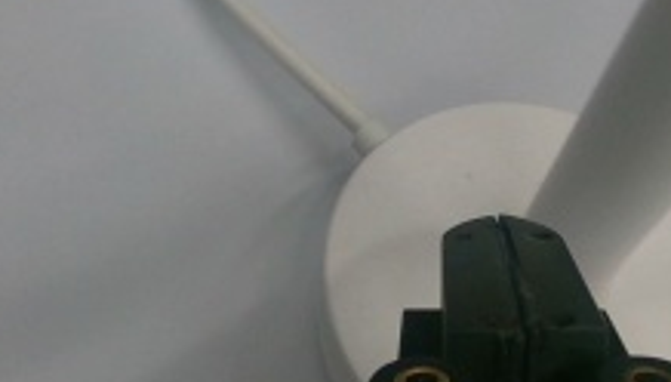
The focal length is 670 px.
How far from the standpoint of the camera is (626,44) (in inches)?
3.60

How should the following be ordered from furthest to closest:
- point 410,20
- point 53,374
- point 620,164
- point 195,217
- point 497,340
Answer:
point 410,20
point 195,217
point 53,374
point 620,164
point 497,340

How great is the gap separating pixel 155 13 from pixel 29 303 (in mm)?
100

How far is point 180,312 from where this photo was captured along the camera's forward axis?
17.1 cm

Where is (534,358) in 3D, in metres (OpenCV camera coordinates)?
(0.023, 0.019, 0.073)

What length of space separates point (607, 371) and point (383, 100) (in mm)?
151

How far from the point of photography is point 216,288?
17.5 cm

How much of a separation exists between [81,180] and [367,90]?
86 millimetres

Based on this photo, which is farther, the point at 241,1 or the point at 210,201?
the point at 241,1

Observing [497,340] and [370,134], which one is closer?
[497,340]

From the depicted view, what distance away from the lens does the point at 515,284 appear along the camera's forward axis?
0.084 m

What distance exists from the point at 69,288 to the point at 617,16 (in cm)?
20.0

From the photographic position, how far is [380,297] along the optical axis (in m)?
0.142

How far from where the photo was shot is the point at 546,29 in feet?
0.760

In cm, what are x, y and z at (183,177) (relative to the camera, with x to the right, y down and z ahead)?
(-4.1, -0.3, 19.3)

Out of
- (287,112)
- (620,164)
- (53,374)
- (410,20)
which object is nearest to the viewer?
(620,164)

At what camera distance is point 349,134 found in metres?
0.203

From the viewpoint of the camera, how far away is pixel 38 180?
19.1cm

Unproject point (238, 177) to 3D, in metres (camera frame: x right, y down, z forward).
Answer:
(-0.026, -0.004, 0.193)

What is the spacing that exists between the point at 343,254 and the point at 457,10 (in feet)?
0.402

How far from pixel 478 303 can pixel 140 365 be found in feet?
0.354

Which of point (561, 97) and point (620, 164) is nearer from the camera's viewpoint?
point (620, 164)

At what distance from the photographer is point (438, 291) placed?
142mm
